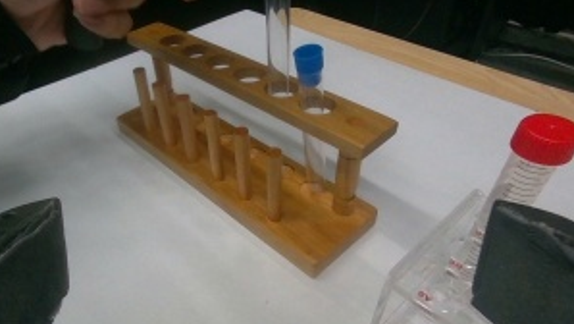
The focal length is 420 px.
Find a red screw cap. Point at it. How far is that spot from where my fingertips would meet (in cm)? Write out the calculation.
Where the fingertips would meet: pixel (259, 214), depth ≈ 11.2 cm
Red screw cap: pixel (546, 139), depth ≈ 15.4 cm
Ahead = object depth − fingertip depth = 15.4 − 11.2 = 4.2 cm
Right of the fingertips ≈ 11.0 cm
Down from the fingertips ≈ -2.5 cm
Straight-line distance = √(ahead² + right² + down²) = √(4.2² + 11.0² + (-2.5)²) = 12.0 cm
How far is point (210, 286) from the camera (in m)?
0.267
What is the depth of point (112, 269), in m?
0.282
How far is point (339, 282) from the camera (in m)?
0.263
